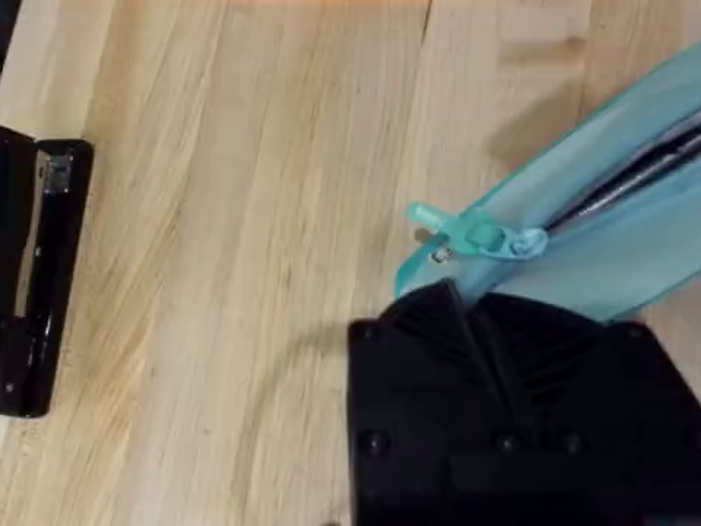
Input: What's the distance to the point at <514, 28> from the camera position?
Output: ~12.3 inches
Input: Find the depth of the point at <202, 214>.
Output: ~13.3 inches
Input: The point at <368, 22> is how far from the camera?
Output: ~13.2 inches
